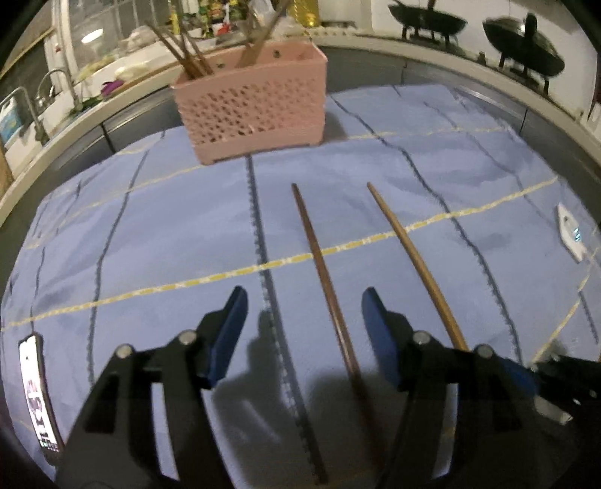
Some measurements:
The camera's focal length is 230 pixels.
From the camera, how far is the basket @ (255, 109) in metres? 0.212
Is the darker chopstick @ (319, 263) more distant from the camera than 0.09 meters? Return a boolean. true
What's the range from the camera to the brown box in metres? not in view
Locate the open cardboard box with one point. open cardboard box not found
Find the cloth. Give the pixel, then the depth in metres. (150, 233), 0.184 meters
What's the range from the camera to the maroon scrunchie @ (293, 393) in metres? not found
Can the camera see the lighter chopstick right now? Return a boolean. true
